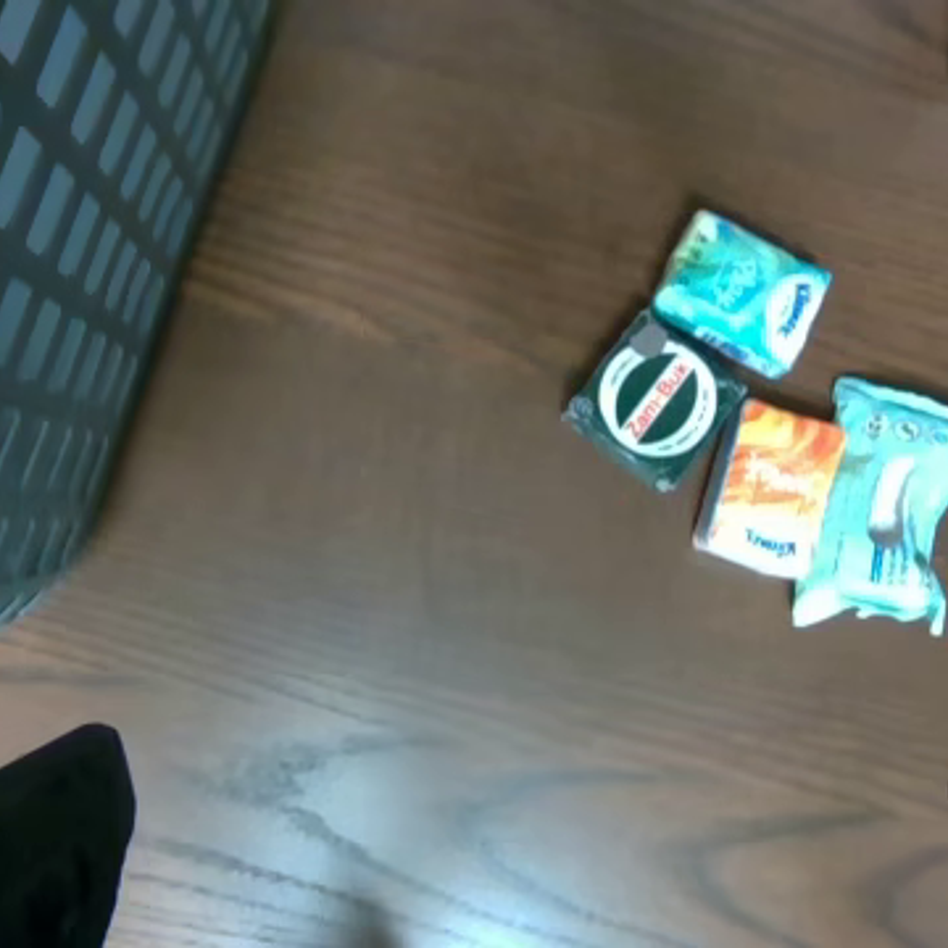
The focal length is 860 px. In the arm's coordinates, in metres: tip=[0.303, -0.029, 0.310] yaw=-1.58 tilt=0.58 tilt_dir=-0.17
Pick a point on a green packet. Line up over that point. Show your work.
Green packet: pixel (654, 406)
Where the gripper would land: (464, 617)
Gap right in the picture: about 0.087 m
Gap up in the picture: about 0.099 m
Picture right, in the arm's axes = (cos(yaw), sin(yaw)) = (cos(-1.58), sin(-1.58)) = (-0.009, -1.000)
Picture up, in the arm's axes = (-sin(yaw), cos(yaw)) = (1.000, -0.009)
Move = gap right * picture right + gap up * picture up = 0.087 * (-0.009, -1.000) + 0.099 * (1.000, -0.009) = (0.098, -0.088) m
New position = tip + move = (0.303, -0.029) + (0.098, -0.088) = (0.401, -0.117) m
Length of the move = sqrt(0.098^2 + (-0.088)^2) = 0.132 m
Lined up already (within 0.02 m)? 0.132 >= 0.02, so no
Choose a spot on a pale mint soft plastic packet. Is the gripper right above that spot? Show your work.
Pale mint soft plastic packet: pixel (917, 446)
Where the gripper would land: (464, 617)
Gap right in the picture: about 0.210 m
Gap up in the picture: about 0.082 m
Picture right, in the arm's axes = (cos(yaw), sin(yaw)) = (cos(-1.58), sin(-1.58)) = (-0.009, -1.000)
Picture up, in the arm's axes = (-sin(yaw), cos(yaw)) = (1.000, -0.009)
Move = gap right * picture right + gap up * picture up = 0.210 * (-0.009, -1.000) + 0.082 * (1.000, -0.009) = (0.080, -0.211) m
New position = tip + move = (0.303, -0.029) + (0.080, -0.211) = (0.383, -0.240) m
Length of the move = sqrt(0.080^2 + (-0.211)^2) = 0.226 m
Lined up (within 0.02 m)? 0.226 >= 0.02, so no
